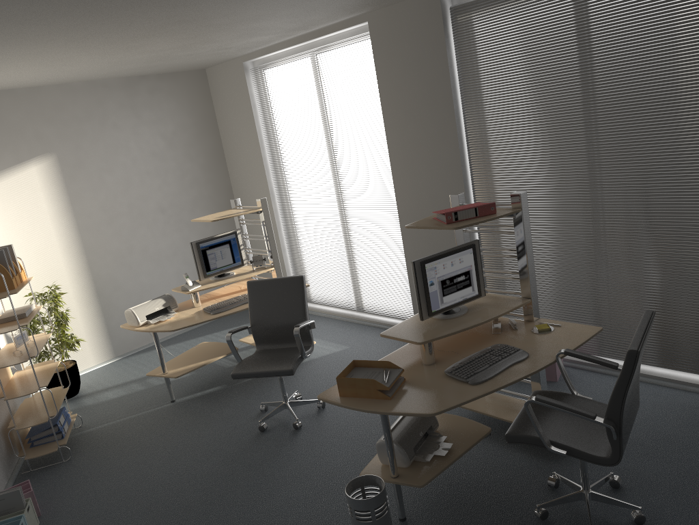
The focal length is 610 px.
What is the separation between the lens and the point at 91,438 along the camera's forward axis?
16.4 feet

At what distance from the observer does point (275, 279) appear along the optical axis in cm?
481

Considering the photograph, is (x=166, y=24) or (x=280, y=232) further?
(x=280, y=232)

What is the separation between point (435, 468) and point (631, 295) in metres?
2.05

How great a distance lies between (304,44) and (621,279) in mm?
3748

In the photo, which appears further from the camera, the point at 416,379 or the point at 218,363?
the point at 218,363

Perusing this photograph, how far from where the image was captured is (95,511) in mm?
3975

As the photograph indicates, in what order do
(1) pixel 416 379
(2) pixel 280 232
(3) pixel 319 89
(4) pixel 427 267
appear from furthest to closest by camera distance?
1. (2) pixel 280 232
2. (3) pixel 319 89
3. (4) pixel 427 267
4. (1) pixel 416 379

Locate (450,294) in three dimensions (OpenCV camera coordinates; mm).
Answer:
(620, 200, 3727)

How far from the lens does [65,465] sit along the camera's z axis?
15.3 ft

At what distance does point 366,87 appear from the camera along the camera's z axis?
574 centimetres

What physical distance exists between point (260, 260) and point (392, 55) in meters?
2.26

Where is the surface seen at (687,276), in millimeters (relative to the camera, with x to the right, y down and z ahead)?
(2233, 92, 3996)

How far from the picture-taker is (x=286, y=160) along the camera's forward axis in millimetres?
6978

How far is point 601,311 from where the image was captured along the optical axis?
4523mm

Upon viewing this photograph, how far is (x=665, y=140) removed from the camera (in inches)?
152

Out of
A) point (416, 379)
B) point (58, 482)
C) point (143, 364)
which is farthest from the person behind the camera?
point (143, 364)

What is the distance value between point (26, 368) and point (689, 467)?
4888 millimetres

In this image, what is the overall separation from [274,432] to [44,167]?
147 inches

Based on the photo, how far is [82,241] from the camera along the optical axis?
6471 mm

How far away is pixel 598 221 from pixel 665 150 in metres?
0.66

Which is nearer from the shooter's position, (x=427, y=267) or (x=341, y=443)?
(x=427, y=267)

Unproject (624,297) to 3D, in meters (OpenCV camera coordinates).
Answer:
(1.98, 0.25, 4.36)
